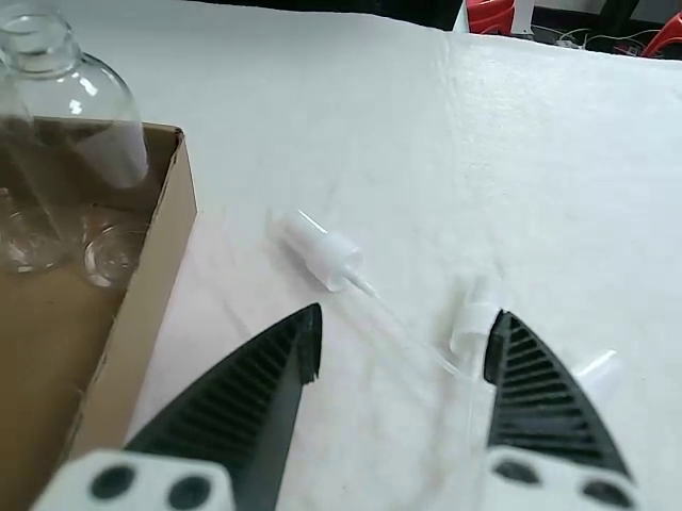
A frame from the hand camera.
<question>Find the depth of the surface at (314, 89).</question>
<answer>approx. 30 centimetres</answer>
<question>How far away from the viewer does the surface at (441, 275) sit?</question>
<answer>approx. 23 centimetres</answer>
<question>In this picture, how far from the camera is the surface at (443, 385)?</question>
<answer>approx. 19 centimetres</answer>
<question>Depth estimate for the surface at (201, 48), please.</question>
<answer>approx. 31 centimetres</answer>
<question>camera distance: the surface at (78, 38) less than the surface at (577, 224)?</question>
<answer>no</answer>
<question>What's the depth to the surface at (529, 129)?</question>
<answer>approx. 29 centimetres</answer>
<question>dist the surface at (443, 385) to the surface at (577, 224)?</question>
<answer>approx. 12 centimetres</answer>
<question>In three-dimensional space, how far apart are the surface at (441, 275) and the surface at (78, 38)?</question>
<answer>approx. 27 centimetres</answer>
